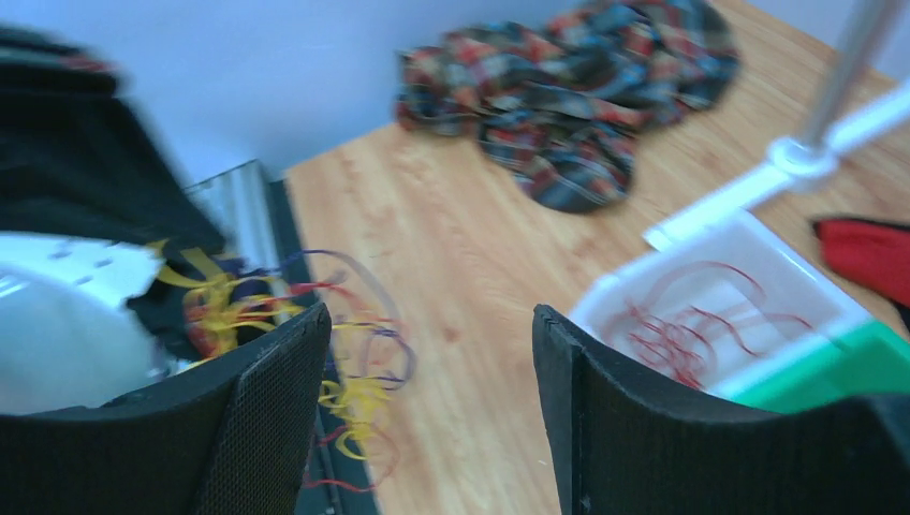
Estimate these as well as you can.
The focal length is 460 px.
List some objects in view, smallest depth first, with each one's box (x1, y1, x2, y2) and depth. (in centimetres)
1. green bin: [731, 321, 910, 413], 31.8 cm
2. white plastic bin: [570, 211, 872, 398], 35.4 cm
3. red and black cloth: [813, 217, 910, 328], 38.8 cm
4. red string: [602, 261, 811, 389], 40.5 cm
5. plaid cloth: [396, 0, 738, 212], 50.6 cm

